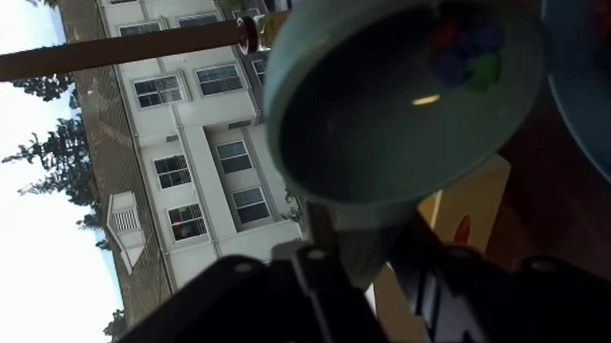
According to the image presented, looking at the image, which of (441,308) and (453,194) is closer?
(441,308)

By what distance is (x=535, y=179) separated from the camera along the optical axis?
0.359 metres

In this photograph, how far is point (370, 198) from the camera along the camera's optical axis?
130mm

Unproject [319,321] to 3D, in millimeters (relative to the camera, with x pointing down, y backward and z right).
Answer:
(29, -94, 3)

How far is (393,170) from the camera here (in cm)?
13.1

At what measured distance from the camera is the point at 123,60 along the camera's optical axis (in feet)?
3.167

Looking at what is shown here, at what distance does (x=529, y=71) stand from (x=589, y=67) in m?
0.156

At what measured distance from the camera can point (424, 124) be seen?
12.9 cm

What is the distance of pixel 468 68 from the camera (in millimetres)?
115

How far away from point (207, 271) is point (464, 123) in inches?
2.82

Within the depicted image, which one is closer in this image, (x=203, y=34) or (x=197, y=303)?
(x=197, y=303)

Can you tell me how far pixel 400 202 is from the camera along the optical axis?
0.131 meters

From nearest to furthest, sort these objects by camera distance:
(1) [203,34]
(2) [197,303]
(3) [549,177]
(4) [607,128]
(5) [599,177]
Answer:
(2) [197,303] < (4) [607,128] < (5) [599,177] < (3) [549,177] < (1) [203,34]

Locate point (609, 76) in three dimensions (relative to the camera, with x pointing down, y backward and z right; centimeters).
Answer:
(-4.3, -23.5, 13.6)

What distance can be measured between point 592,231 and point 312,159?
0.878ft

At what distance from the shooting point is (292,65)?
0.097 metres

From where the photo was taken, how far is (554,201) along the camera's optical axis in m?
0.347

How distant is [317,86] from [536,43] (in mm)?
48

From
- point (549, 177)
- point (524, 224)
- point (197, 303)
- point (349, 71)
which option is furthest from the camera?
point (524, 224)

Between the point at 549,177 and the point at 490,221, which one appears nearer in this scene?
the point at 549,177

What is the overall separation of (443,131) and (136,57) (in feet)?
3.124

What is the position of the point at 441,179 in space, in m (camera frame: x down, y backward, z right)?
(0.002, -0.127, 0.034)

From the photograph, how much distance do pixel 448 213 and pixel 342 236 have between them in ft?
0.834
